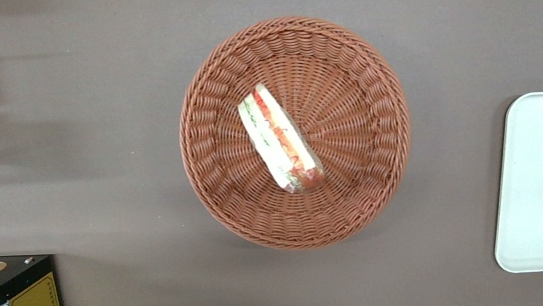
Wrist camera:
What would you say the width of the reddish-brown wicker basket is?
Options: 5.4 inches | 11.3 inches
11.3 inches
